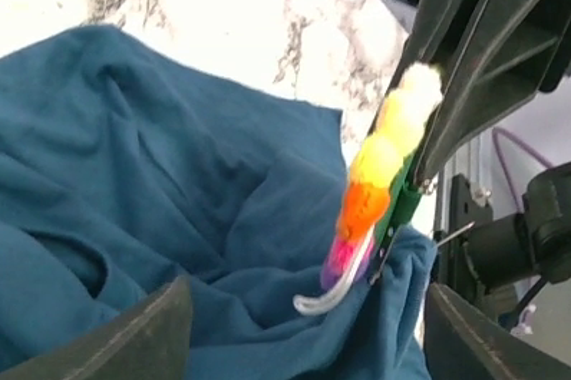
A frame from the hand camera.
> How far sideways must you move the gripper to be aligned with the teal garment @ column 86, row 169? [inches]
5 in to the left
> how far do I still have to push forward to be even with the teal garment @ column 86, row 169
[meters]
0.12 m
